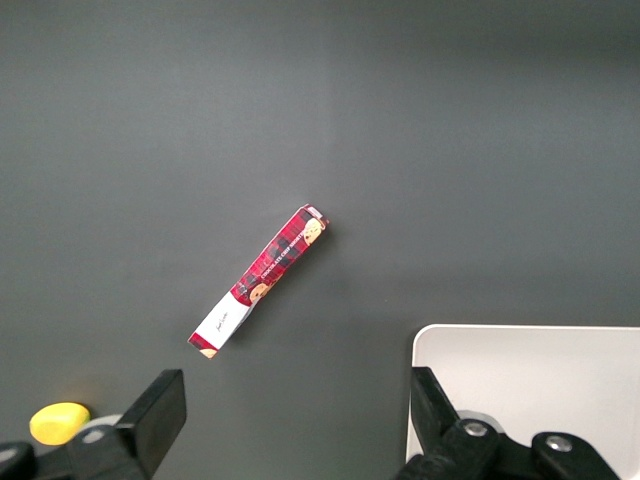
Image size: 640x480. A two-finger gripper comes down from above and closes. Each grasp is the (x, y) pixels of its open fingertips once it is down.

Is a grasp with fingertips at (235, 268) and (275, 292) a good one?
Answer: Yes

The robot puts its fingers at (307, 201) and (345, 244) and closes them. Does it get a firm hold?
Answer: No

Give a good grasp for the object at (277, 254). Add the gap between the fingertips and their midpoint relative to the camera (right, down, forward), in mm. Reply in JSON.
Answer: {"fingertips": [[241, 265], [273, 292]], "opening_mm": 56, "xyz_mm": [-87, 44, 516]}

